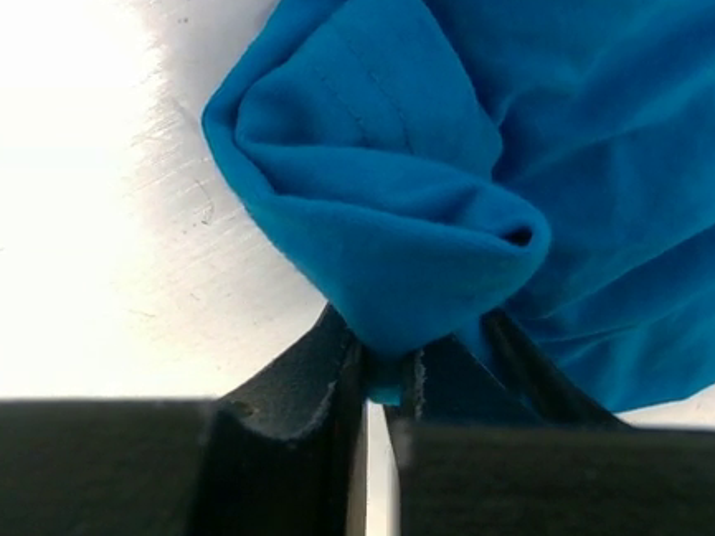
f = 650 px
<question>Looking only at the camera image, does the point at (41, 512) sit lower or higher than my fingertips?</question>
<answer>lower</answer>
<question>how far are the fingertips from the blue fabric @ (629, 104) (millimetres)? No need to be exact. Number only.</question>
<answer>65</answer>
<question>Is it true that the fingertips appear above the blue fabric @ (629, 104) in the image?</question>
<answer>no</answer>
